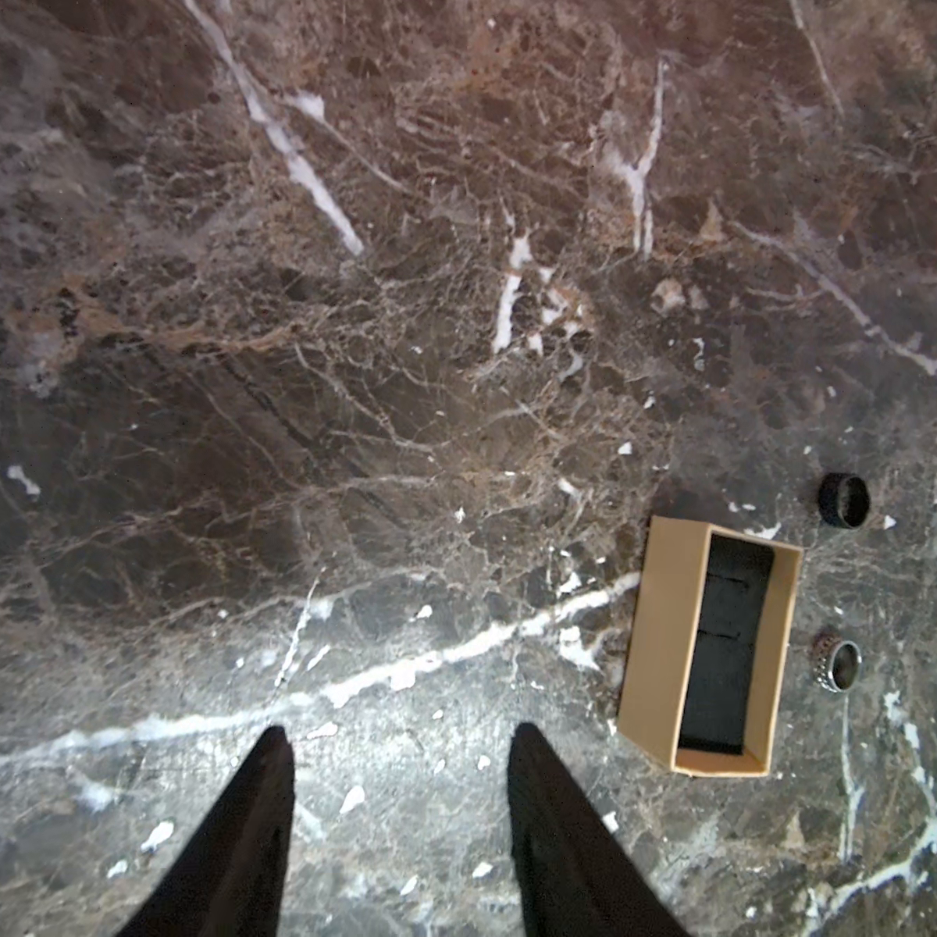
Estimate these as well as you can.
* **width (the box):** 5.4 cm
